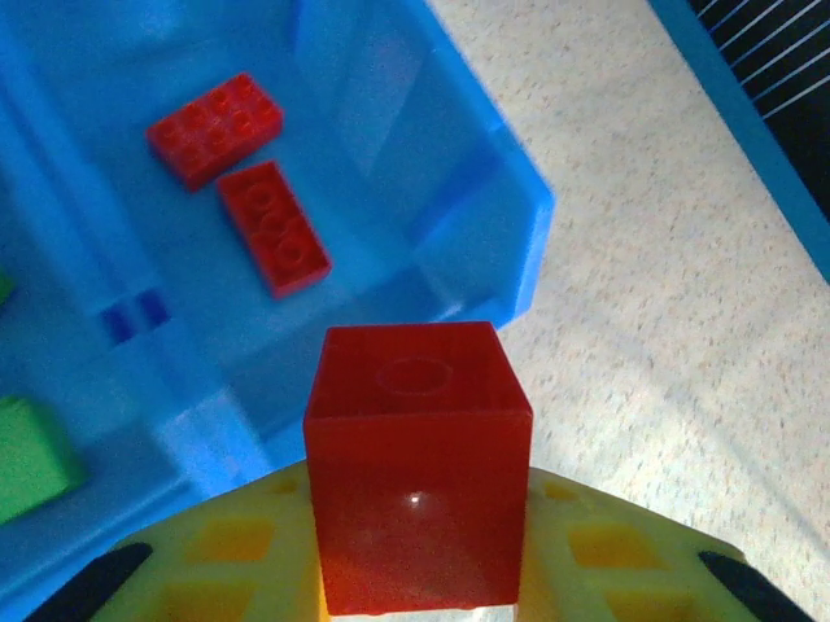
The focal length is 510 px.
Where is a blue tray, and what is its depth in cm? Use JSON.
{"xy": [143, 324], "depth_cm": 14.3}
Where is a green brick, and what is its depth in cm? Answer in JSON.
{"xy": [42, 467], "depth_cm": 18.9}
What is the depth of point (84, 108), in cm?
25.4
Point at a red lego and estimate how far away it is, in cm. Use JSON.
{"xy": [419, 415], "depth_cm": 6.9}
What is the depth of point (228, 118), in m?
0.259
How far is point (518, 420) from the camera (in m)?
0.070
